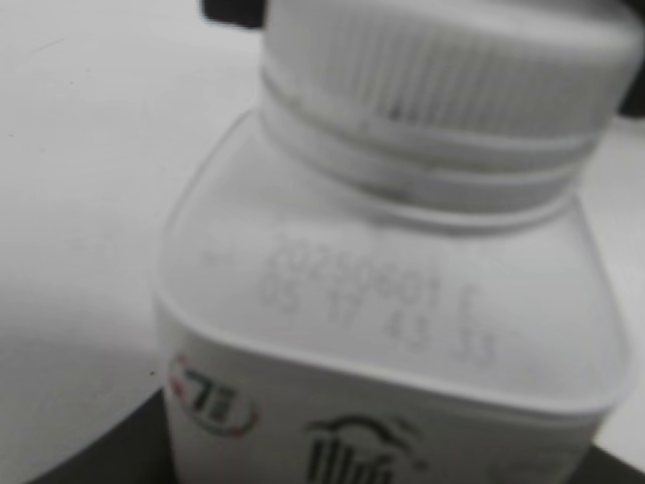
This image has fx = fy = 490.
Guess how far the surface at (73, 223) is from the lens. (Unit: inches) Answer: Roughly 7.5 in.
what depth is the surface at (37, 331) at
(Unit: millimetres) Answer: 157 mm, roughly.
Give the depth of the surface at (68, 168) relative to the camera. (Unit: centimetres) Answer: Close to 21.0 cm.
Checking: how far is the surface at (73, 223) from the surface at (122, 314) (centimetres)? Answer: About 4.9 cm apart.
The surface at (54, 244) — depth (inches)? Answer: Roughly 7.1 in from the viewpoint.
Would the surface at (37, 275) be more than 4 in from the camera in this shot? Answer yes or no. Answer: Yes
